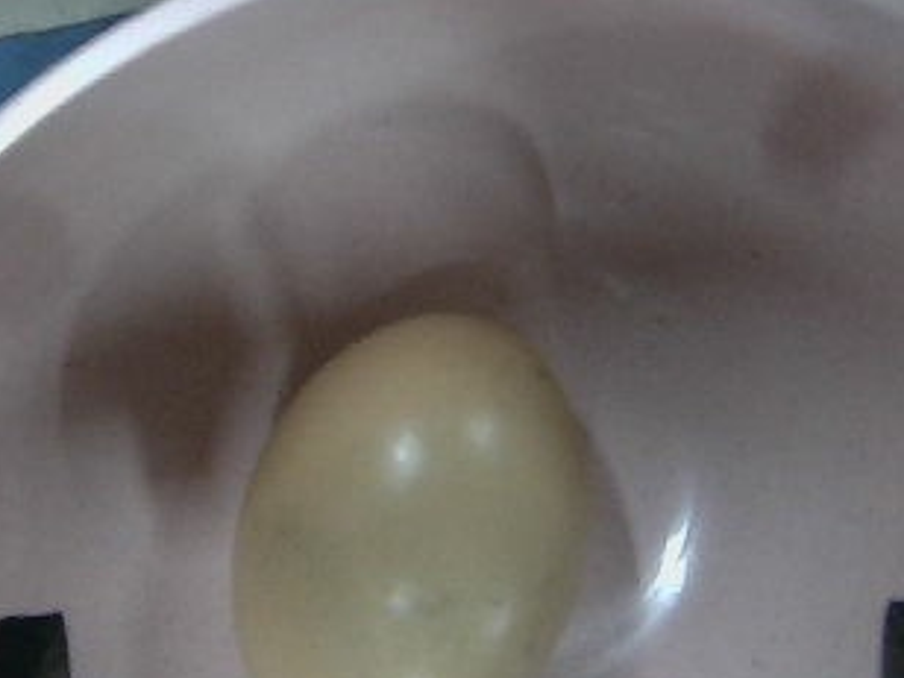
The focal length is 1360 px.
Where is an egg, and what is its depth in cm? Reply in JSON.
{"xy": [415, 509], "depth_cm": 16.4}
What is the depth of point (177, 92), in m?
0.136
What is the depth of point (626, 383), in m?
0.187
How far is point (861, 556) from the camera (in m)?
0.177
